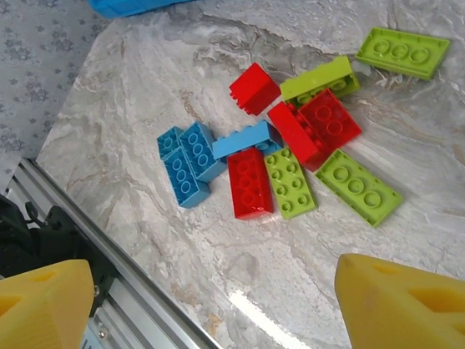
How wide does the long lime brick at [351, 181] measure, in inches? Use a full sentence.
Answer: In reality, the long lime brick at [351, 181] is 1.2 inches wide.
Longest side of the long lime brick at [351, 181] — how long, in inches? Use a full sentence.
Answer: The object referred to as the long lime brick at [351, 181] is roughly 2.5 inches long.
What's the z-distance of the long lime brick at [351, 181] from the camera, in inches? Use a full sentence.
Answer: Along the camera's viewing axis, the long lime brick at [351, 181] is 10.5 inches out.
